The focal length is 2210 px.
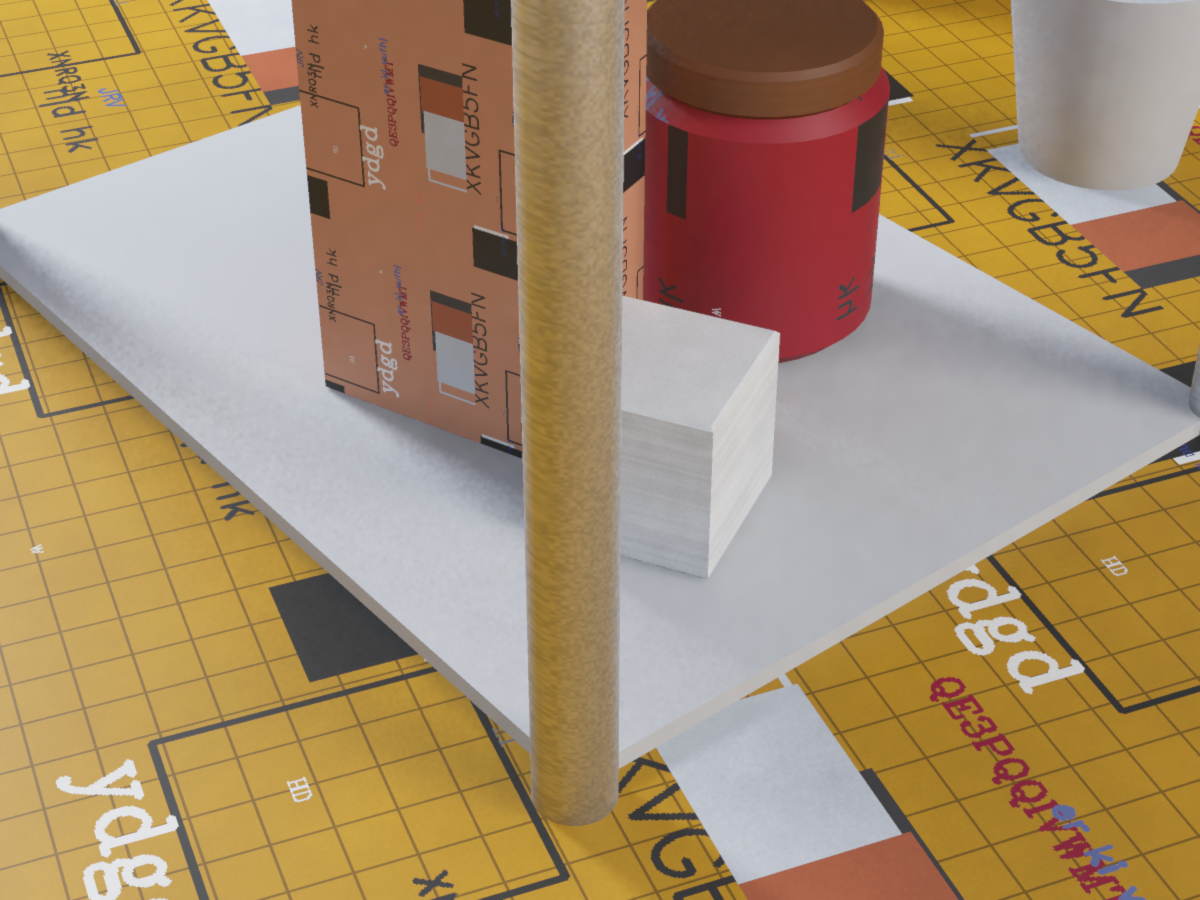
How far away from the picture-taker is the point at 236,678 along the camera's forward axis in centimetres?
57.9

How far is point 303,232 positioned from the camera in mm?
752

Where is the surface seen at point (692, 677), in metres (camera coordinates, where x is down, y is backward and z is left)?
(0.059, -0.571, -0.024)

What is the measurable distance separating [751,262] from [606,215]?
0.735 ft

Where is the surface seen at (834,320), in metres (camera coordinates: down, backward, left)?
(-0.040, -0.680, -0.072)

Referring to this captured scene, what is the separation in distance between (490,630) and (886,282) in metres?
0.213

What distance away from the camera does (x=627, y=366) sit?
23.42 inches

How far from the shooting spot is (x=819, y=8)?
2.168 ft

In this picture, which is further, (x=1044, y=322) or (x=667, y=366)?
(x=1044, y=322)

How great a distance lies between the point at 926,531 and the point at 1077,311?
13.9 centimetres

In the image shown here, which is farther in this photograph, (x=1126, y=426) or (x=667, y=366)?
(x=1126, y=426)

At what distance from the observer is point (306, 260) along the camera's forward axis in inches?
29.02

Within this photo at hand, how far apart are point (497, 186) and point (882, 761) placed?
0.184 metres

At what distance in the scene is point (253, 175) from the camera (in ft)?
2.570

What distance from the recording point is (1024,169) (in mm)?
799

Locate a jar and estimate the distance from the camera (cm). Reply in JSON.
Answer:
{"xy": [765, 163], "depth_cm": 63.8}

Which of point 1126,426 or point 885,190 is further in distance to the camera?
point 885,190

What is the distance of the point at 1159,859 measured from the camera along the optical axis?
1.731 ft
